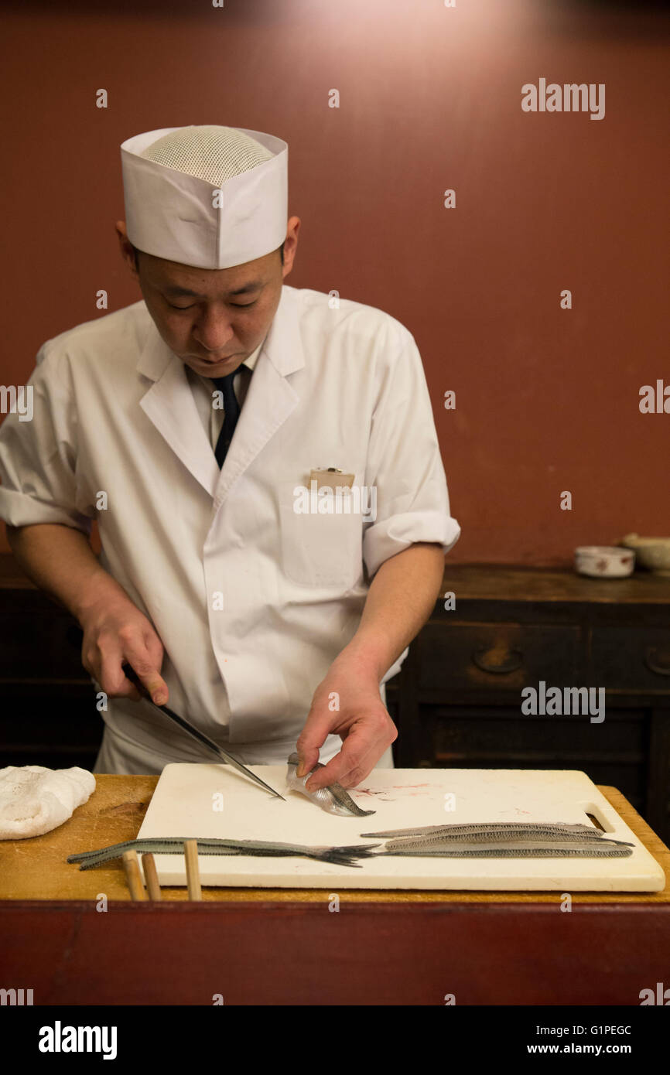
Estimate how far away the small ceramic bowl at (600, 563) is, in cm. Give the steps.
Edges: (573, 563), (635, 563)
Physical size ≈ 18.1 cm
Size in the image = 635 - 573 = 62 px
Focal length ≈ 980 px
Depth = focal length · physical size / size in the image = 980 · 18.1 / 62 = 286.1 cm
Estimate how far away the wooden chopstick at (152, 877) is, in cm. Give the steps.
Edges: (146, 853), (155, 901)
Physical size ≈ 5.1 cm
Size in the image = √((155 - 146)² + (901 - 853)²) = 49 px
Depth = focal length · physical size / size in the image = 980 · 5.1 / 49 = 102.0 cm
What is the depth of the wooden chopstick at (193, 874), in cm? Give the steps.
Edges: (189, 839), (195, 901)
Physical size ≈ 6.5 cm
Size in the image = √((195 - 189)² + (901 - 839)²) = 62 px
Depth = focal length · physical size / size in the image = 980 · 6.5 / 62 = 102.7 cm
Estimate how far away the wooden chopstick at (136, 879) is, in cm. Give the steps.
Edges: (129, 851), (139, 901)
Physical size ≈ 5.2 cm
Size in the image = √((139 - 129)² + (901 - 851)²) = 51 px
Depth = focal length · physical size / size in the image = 980 · 5.2 / 51 = 99.9 cm
